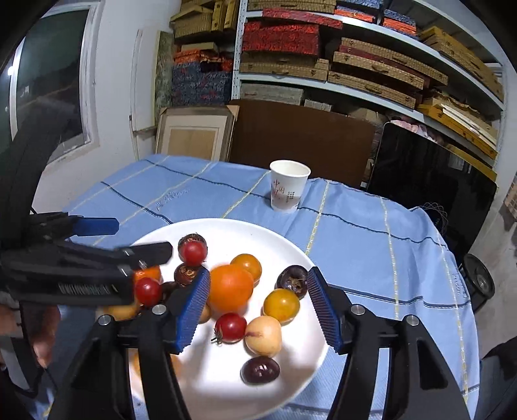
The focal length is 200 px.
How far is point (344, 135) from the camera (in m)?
0.978
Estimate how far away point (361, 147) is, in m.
0.972
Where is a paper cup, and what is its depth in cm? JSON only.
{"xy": [290, 175], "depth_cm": 32.3}
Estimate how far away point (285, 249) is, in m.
0.258
